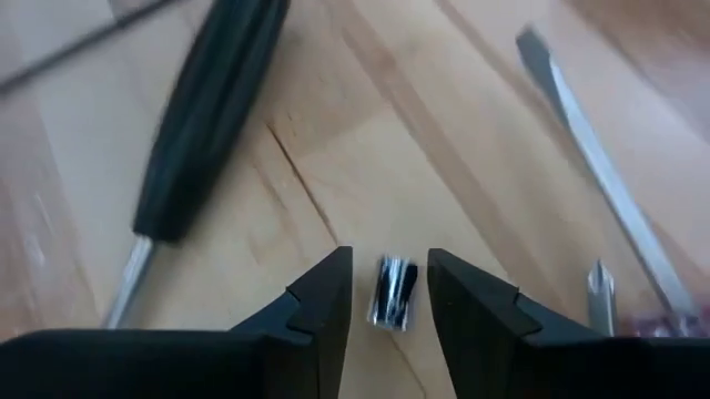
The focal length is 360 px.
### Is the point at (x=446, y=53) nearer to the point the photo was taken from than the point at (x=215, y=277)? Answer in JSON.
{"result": false}

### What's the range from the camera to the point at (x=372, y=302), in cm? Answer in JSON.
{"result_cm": 12.2}

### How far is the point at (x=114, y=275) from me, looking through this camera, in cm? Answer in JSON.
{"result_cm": 13.4}

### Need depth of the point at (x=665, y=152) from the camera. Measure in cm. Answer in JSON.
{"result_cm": 12.9}

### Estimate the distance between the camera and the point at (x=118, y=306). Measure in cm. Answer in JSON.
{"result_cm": 13.0}

